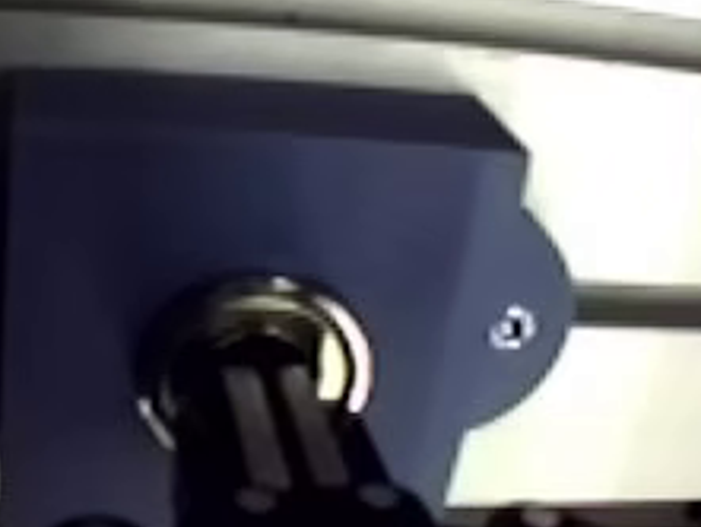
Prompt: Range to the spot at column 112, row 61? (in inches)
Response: 7.1 in

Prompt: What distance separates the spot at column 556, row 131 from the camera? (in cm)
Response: 20.5 cm

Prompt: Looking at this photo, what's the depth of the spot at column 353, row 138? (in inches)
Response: 6.7 in

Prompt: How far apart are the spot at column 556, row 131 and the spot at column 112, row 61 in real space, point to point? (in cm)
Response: 7.6 cm

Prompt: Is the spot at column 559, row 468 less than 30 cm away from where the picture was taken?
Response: yes

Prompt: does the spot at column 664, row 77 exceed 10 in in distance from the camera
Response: no

